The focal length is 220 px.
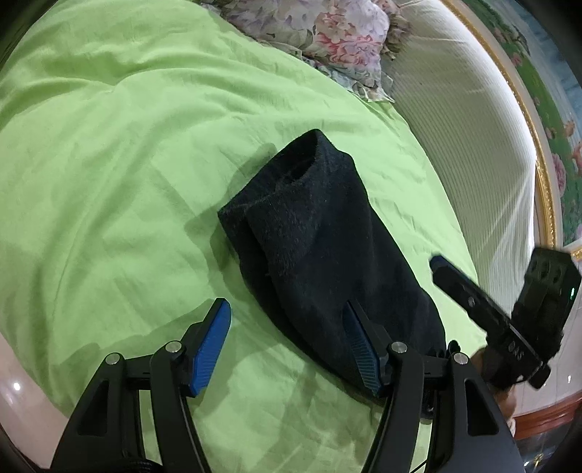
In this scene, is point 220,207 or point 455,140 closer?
point 220,207

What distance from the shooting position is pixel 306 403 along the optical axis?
0.137m

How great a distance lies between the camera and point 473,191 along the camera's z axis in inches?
17.63

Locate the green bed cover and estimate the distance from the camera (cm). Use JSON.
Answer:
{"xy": [127, 182], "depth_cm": 11.1}

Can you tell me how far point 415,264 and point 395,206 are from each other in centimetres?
9.3

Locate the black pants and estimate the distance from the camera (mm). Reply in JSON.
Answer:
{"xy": [317, 240], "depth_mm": 162}

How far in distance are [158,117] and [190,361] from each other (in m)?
0.165

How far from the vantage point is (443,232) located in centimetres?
38.2

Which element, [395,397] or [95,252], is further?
[95,252]

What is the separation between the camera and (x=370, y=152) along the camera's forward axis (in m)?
0.325

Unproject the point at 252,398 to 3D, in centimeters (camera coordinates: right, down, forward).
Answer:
(-2.2, 10.0, 11.8)

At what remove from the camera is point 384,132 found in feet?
1.311

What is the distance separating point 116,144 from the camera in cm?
10.8

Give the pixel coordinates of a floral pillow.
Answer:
(327, 40)

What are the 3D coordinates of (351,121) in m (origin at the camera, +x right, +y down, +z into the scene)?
(0.105, -0.200, 0.319)

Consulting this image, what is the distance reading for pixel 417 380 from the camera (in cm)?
5.4

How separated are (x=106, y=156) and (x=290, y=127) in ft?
0.575

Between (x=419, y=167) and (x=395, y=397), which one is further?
(x=419, y=167)

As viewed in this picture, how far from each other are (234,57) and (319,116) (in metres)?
0.139

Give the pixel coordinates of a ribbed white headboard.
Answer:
(473, 127)

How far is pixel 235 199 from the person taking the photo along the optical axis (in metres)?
0.148
